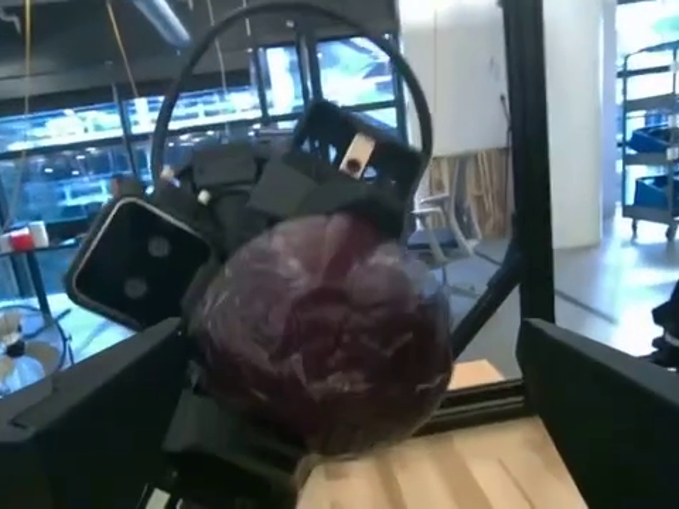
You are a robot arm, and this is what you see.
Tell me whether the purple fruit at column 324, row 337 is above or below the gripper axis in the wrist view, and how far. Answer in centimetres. up by 0.4
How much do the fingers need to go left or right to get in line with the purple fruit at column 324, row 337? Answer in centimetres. left by 0.9
